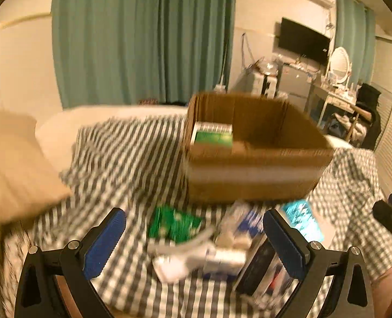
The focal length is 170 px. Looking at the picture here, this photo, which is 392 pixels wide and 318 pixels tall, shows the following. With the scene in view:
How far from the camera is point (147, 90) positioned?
1.86 meters

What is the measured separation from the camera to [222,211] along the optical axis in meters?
0.30

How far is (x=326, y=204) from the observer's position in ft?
1.02

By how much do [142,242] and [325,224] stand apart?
34.8cm

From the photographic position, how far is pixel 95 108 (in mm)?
642

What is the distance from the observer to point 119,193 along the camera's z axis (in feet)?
0.88

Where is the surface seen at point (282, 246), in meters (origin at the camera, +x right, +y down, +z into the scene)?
(0.049, 0.050, 0.076)

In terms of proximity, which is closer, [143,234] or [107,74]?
[143,234]

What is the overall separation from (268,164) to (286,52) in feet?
6.86

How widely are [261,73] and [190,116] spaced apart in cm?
157.5

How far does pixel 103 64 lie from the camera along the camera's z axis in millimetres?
920

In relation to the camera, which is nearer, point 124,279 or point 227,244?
point 124,279

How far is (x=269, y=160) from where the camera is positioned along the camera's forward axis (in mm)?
222

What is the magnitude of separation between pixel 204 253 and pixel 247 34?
2.18 meters

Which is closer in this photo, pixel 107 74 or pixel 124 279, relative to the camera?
pixel 124 279

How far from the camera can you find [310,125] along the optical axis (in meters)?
0.30

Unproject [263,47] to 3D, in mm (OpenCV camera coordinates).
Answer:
(823, -1358, 1564)
